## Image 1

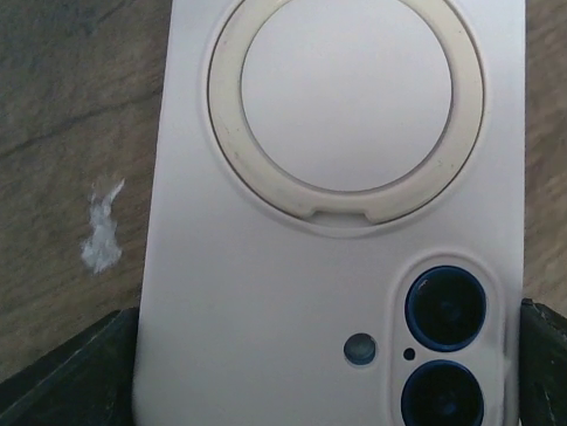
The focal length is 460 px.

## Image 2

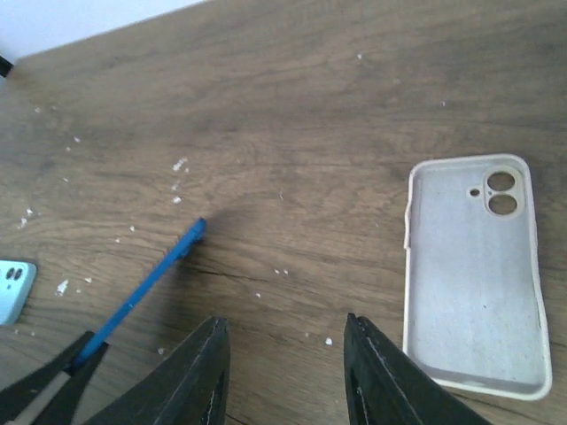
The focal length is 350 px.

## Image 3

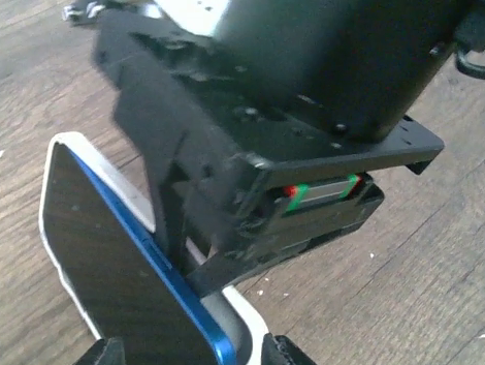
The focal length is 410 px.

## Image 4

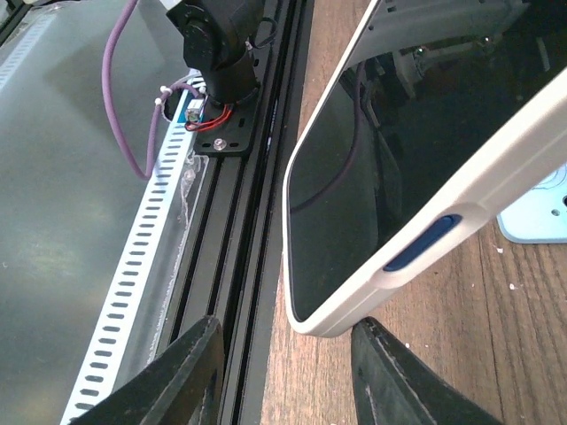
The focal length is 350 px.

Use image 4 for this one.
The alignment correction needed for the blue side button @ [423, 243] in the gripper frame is 0.025 metres to the right and 0.040 metres up.
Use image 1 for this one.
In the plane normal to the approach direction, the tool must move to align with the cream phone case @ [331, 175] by 0.001 metres to the right and 0.032 metres up.
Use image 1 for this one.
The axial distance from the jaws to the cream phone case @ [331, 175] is 0.010 metres.
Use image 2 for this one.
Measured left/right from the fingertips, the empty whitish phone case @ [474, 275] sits 0.121 metres to the right.
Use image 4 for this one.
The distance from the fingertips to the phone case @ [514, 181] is 0.068 metres.
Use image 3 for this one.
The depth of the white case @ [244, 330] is 0.144 metres.
